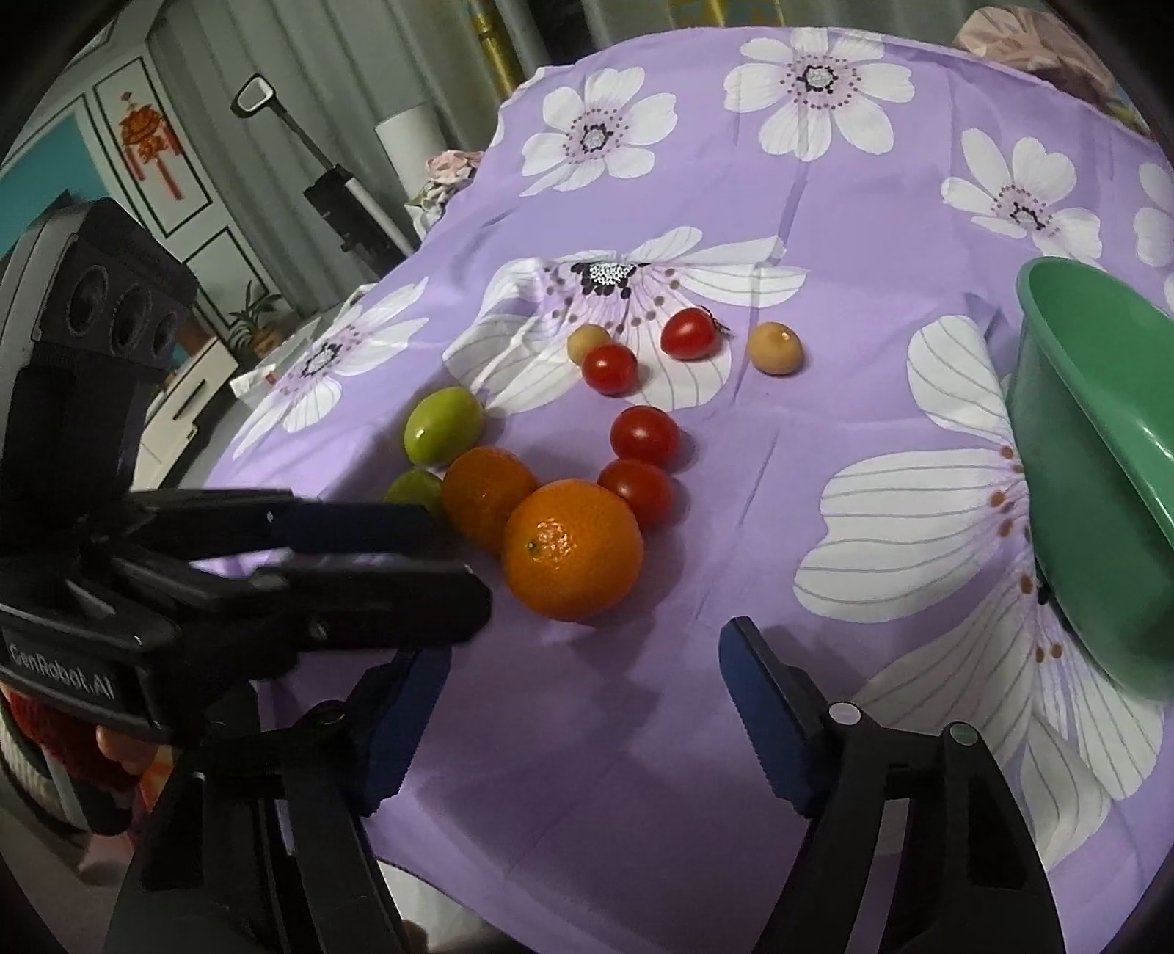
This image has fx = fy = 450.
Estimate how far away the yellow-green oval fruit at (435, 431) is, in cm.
22.5
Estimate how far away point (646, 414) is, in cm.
17.8
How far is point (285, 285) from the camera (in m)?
1.808
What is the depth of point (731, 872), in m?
0.085
